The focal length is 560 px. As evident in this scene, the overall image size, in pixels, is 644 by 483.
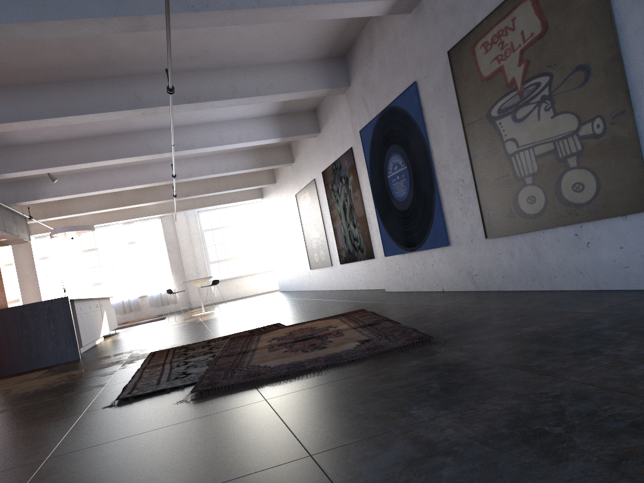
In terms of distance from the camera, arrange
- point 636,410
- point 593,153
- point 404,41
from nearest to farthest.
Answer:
point 636,410, point 593,153, point 404,41

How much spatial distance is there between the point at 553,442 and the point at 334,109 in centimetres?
982

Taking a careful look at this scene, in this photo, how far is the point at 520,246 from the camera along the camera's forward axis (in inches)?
220

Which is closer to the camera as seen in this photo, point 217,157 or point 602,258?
point 602,258

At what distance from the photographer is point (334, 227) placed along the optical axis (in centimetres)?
1237

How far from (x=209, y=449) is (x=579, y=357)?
1730 mm

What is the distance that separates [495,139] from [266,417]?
3998 mm

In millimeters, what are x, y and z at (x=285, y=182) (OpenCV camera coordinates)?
(-1748, -2089, 16242)

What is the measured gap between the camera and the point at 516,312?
433 cm

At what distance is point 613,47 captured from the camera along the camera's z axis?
159 inches

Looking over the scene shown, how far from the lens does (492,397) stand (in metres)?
2.28

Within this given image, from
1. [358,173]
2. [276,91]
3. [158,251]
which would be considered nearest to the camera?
[276,91]

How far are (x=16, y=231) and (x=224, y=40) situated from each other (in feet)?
27.6

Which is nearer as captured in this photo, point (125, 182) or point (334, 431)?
point (334, 431)

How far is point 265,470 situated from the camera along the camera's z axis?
1.96m

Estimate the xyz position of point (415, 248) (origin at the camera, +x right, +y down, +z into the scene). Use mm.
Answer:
(996, -71, 7961)

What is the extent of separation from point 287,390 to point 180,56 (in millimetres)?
6278

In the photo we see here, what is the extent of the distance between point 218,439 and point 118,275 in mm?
20556

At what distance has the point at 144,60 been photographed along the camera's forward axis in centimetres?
779

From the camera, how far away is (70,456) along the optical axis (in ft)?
8.88

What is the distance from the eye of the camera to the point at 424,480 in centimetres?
161

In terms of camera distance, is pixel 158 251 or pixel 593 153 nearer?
pixel 593 153

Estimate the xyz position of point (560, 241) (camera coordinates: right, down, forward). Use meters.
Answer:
(1.92, -0.11, 5.00)
